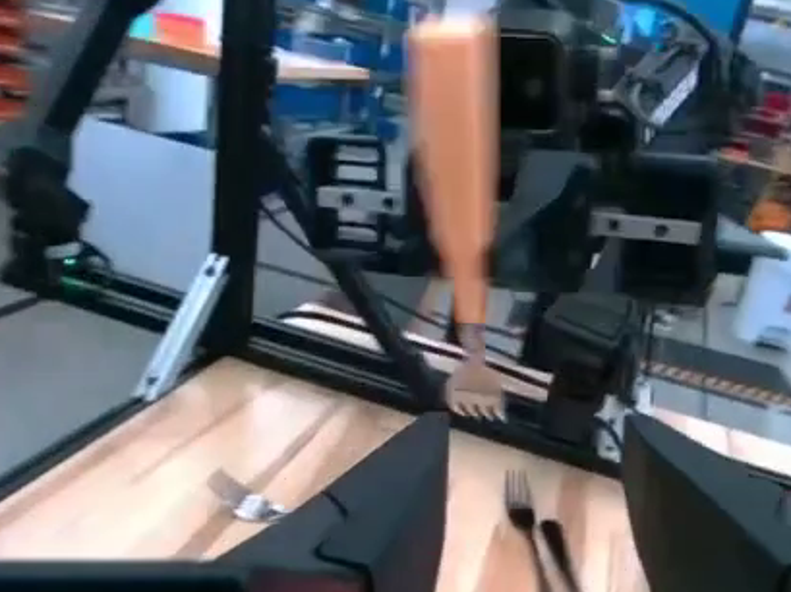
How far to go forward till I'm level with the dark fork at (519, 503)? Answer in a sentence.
The forward offset of the dark fork at (519, 503) from the gripper's fingertips along the tool axis is 34.8 cm.
